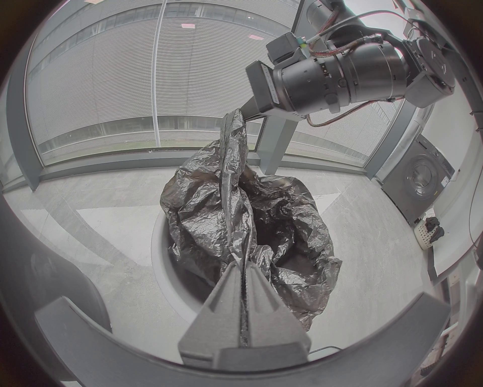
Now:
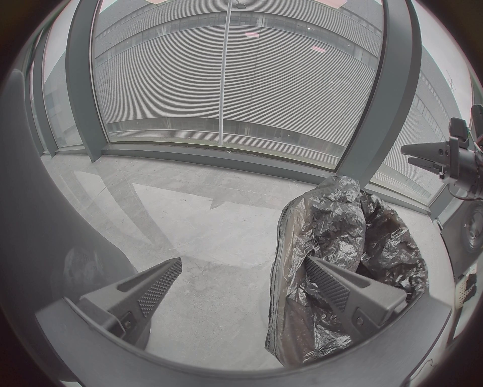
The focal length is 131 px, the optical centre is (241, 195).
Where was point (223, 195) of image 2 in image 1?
[147, 193]
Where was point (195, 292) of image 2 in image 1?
[134, 281]
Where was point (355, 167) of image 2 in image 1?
[270, 142]
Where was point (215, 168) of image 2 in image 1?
[139, 169]
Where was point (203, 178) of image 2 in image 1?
[129, 181]
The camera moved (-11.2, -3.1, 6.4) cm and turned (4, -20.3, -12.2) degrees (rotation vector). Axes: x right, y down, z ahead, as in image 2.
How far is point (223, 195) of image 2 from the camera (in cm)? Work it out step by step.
Match in image 1: (147, 193)
Lens distortion: too large to triangulate
Depth: about 44.7 cm
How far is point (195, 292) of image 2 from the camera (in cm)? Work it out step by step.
Match in image 1: (134, 281)
Lens distortion: too large to triangulate
Depth: about 23.7 cm
